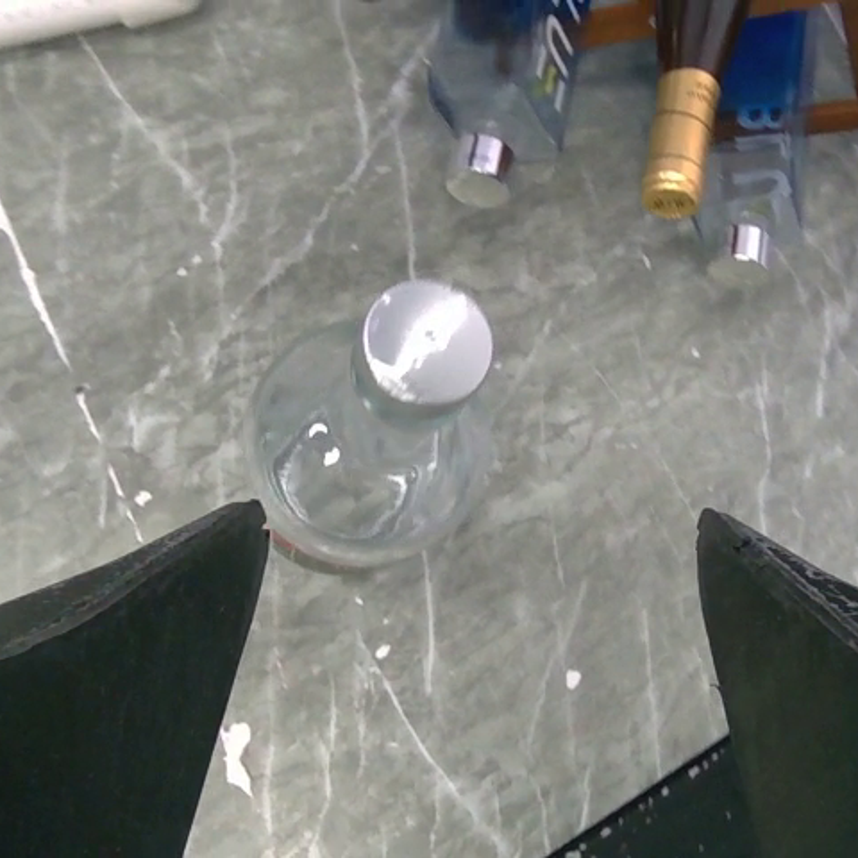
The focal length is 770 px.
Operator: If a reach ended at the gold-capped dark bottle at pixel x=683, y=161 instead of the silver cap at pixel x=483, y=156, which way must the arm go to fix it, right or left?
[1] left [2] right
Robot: 1
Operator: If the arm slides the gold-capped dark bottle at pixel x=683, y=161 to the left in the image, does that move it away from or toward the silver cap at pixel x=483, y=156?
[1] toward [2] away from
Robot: 1
